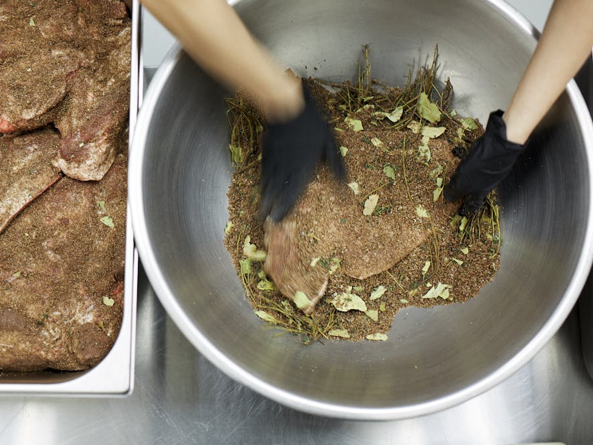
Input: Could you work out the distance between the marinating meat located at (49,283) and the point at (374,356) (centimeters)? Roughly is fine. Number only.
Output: 43
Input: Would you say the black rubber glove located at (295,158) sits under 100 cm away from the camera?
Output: yes
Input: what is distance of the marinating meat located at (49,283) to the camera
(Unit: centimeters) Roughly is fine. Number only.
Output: 84
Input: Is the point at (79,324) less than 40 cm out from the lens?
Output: no
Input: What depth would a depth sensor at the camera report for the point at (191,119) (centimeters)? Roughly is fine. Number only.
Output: 84
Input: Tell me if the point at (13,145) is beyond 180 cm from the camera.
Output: no
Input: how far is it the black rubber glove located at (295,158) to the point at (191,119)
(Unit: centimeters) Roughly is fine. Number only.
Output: 15
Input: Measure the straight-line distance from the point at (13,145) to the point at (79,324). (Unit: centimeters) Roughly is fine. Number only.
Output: 26
